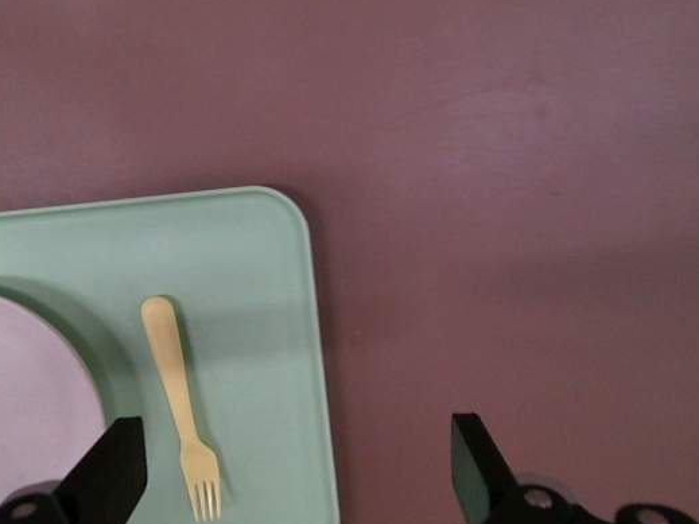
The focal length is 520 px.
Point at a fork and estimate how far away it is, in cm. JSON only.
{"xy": [182, 407], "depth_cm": 35.3}
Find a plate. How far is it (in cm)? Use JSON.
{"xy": [7, 407], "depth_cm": 35.8}
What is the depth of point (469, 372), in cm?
34.9
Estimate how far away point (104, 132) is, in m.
0.335
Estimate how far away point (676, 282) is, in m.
0.336
